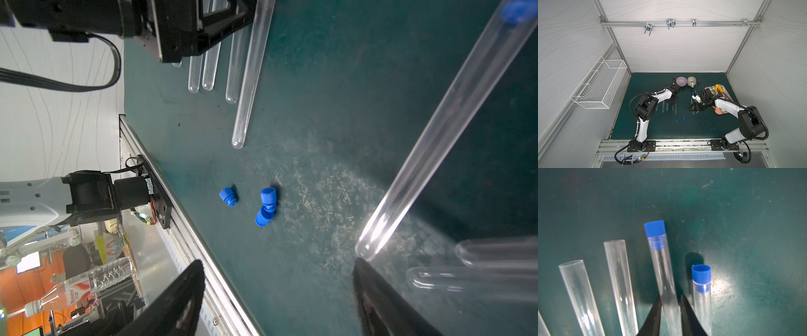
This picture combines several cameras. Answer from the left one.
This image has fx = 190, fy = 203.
**What's the spacing between the jaw tips and the stoppered tube near [451, 122], in centimetres?**
12.2

